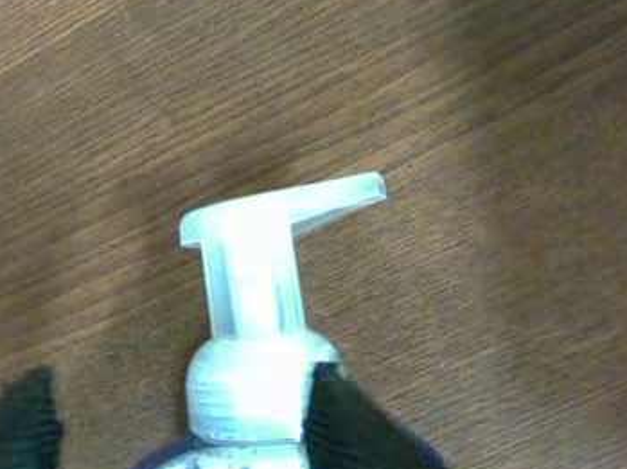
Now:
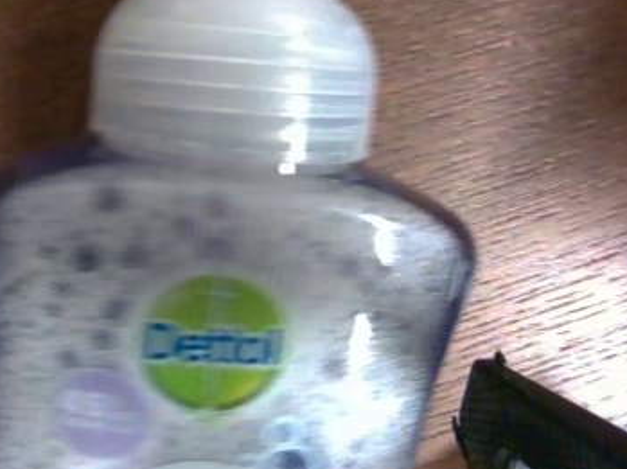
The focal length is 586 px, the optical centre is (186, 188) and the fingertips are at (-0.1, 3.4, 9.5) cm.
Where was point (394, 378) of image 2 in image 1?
out of view
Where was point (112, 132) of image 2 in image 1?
[197, 431]
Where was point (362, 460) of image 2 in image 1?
out of view
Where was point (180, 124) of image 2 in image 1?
[225, 424]
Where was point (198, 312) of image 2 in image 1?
out of view
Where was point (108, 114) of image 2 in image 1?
[194, 421]
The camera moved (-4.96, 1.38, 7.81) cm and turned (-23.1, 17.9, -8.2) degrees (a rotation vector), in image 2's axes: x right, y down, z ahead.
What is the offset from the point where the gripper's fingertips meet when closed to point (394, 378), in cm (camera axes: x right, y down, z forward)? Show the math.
Match in image 1: out of view, so can't triangulate
Depth by eye ~ 9.2 cm
Right of the camera = (x - centre x) * depth / focal length = (394 - 186) * 9.2 / 586 = 3.3 cm
Down from the camera = (y - centre y) * depth / focal length = (378 - 188) * 9.2 / 586 = 3.0 cm
Offset = (right, down, depth) - fingertips = (3.3, 3.0, 9.2) - (-0.1, 3.4, 9.5) = (3.4, -0.4, -0.3) cm
Would the fingertips close on that exact spot? maybe
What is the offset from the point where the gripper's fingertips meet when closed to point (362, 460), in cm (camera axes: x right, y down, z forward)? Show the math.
Match in image 1: out of view, so can't triangulate
Depth by eye ~ 9.5 cm
Right of the camera = (x - centre x) * depth / focal length = (362 - 186) * 9.5 / 586 = 2.9 cm
Down from the camera = (y - centre y) * depth / focal length = (460 - 188) * 9.5 / 586 = 4.4 cm
Offset = (right, down, depth) - fingertips = (2.9, 4.4, 9.5) - (-0.1, 3.4, 9.5) = (3.0, 1.0, 0.0) cm
Would the fingertips close on that exact spot? maybe
